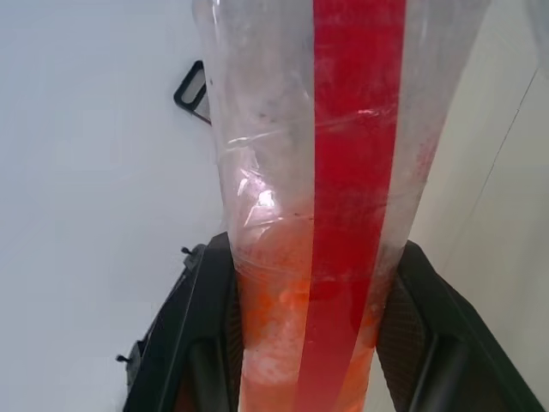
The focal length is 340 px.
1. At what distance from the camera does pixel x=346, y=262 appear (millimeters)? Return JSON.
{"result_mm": 62}
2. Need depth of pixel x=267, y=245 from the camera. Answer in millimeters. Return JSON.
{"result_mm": 63}
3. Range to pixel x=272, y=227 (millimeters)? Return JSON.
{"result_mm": 61}
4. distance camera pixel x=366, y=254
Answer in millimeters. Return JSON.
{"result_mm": 62}
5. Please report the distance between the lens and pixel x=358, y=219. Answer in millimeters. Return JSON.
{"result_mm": 59}
